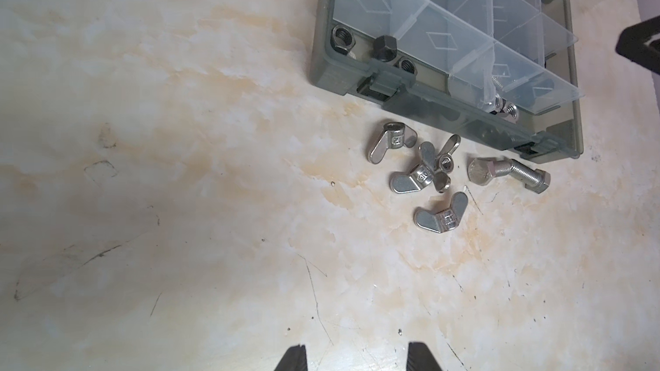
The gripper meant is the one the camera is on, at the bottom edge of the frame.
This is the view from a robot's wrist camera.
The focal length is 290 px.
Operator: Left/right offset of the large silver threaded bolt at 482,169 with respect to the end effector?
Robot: right by 12.7 cm
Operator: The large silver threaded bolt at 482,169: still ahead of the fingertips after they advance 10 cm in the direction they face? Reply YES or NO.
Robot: YES
